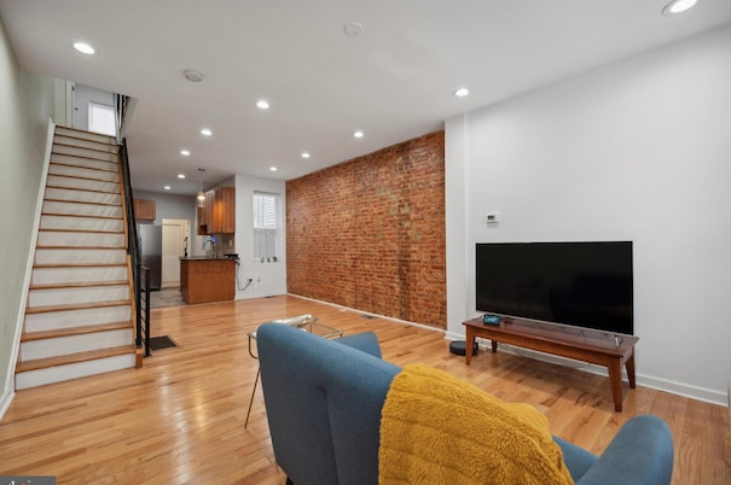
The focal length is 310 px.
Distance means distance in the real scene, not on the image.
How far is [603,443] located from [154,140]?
6051 mm

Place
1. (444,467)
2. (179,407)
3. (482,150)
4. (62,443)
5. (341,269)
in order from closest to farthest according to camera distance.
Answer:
(444,467) → (62,443) → (179,407) → (482,150) → (341,269)

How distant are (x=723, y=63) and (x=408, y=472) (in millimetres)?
3529

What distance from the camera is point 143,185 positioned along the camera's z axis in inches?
308

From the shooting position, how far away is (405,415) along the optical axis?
0.70m

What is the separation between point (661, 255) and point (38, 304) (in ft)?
18.9

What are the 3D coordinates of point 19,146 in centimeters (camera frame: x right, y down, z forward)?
(-323, -90, 285)

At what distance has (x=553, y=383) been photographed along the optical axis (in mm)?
2732

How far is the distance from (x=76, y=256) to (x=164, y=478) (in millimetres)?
3286

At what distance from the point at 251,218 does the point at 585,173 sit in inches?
242

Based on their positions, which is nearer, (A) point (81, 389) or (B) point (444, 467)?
(B) point (444, 467)

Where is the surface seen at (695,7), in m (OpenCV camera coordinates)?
(2.21, -1.58, 2.17)

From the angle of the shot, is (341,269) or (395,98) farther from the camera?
(341,269)

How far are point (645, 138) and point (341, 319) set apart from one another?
13.8 ft

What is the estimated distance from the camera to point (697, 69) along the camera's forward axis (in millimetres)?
2452

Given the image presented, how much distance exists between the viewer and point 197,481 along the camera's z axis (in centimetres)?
157

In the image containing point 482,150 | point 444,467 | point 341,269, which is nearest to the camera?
point 444,467

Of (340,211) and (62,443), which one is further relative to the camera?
(340,211)

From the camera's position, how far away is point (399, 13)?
7.10 feet

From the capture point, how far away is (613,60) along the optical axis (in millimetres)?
2778

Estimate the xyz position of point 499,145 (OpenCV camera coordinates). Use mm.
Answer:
(1484, -1081, 3521)

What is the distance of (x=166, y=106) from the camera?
3.56 metres

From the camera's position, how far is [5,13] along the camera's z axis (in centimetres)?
212
